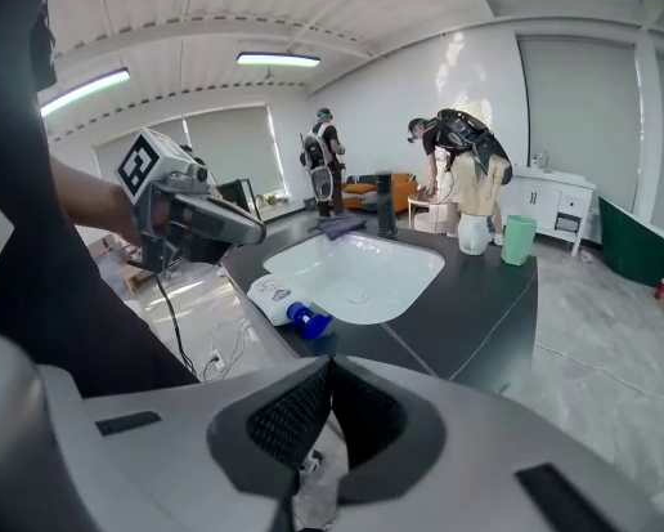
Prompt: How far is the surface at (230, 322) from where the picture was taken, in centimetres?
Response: 147.6 centimetres, roughly.

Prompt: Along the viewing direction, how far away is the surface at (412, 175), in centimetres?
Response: 287.5 centimetres or so.

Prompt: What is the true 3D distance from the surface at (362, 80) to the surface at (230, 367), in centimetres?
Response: About 431.4 centimetres apart.

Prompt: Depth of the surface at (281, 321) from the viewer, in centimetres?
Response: Looks like 28.5 centimetres.

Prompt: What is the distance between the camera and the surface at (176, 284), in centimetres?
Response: Close to 221.0 centimetres.

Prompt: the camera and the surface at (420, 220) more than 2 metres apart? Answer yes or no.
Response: yes

